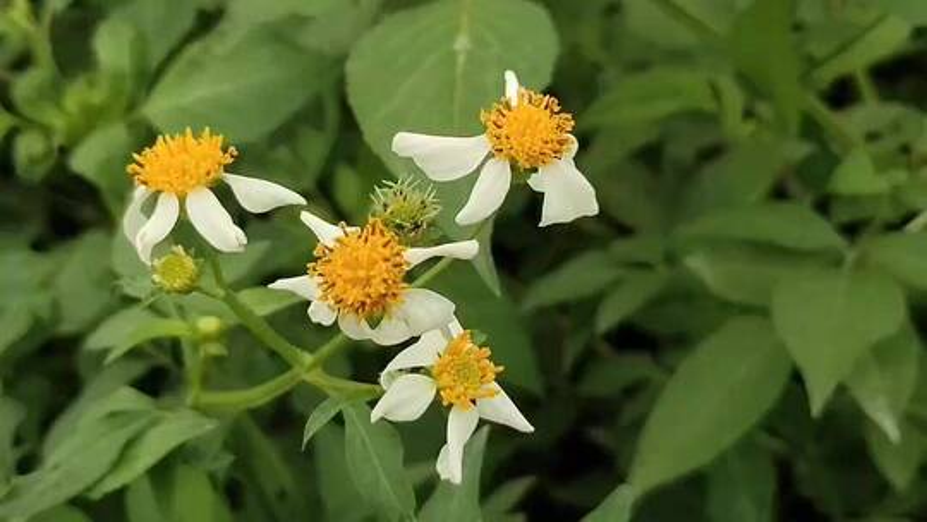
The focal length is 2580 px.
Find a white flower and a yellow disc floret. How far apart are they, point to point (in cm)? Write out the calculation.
White flower: pixel (371, 282), depth ≈ 25.0 cm
Yellow disc floret: pixel (181, 162), depth ≈ 26.2 cm
Gap in the image plane ≈ 2.3 cm
Depth gap = 26.2 − 25.0 = 1.2 cm
Distance = √(gap in the image plane² + depth gap²) = √(2.3² + 1.2²) = 2.6 cm
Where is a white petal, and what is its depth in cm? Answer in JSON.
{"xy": [442, 153], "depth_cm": 26.0}
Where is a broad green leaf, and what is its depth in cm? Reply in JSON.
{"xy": [236, 86], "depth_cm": 32.7}
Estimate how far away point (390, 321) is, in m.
0.252
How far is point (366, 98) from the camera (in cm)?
31.2
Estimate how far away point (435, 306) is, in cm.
25.2
